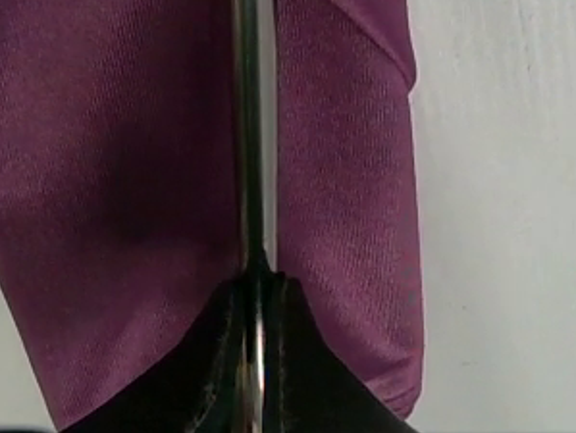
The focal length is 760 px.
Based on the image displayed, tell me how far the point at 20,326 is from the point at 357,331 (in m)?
0.072

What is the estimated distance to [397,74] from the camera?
14.0cm

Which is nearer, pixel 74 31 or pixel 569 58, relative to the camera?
pixel 74 31

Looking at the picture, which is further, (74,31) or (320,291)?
(320,291)

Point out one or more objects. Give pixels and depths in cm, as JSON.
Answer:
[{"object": "thin silver utensil handle", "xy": [251, 95], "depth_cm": 13.3}]

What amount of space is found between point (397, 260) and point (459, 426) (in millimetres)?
87

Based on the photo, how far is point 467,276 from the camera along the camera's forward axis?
18.9 centimetres

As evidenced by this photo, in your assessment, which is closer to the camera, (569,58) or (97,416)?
(97,416)

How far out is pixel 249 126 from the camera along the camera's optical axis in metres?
0.135

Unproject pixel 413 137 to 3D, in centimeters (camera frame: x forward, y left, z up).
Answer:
(16.3, -2.7, 1.7)

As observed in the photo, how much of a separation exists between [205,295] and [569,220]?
0.091 metres

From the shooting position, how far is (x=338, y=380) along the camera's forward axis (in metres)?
0.093

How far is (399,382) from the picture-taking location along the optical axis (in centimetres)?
17.9

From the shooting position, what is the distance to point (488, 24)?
0.495 ft

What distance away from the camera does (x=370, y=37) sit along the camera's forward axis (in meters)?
0.132

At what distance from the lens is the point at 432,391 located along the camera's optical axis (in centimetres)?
21.1

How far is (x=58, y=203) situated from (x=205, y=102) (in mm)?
35

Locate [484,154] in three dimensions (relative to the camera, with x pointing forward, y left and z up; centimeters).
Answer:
(16.9, -4.4, 1.4)
